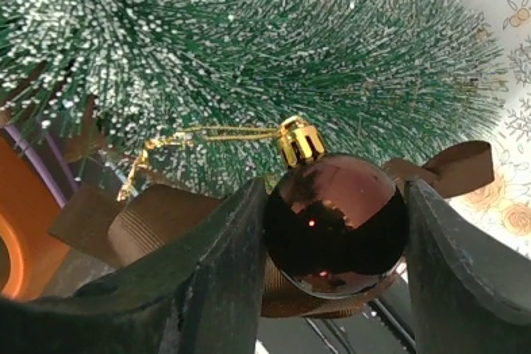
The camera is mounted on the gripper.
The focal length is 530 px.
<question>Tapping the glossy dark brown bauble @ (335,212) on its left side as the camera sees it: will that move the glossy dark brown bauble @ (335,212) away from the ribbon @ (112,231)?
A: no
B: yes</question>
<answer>B</answer>
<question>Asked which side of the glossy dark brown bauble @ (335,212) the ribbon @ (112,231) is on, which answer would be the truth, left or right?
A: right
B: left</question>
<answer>B</answer>
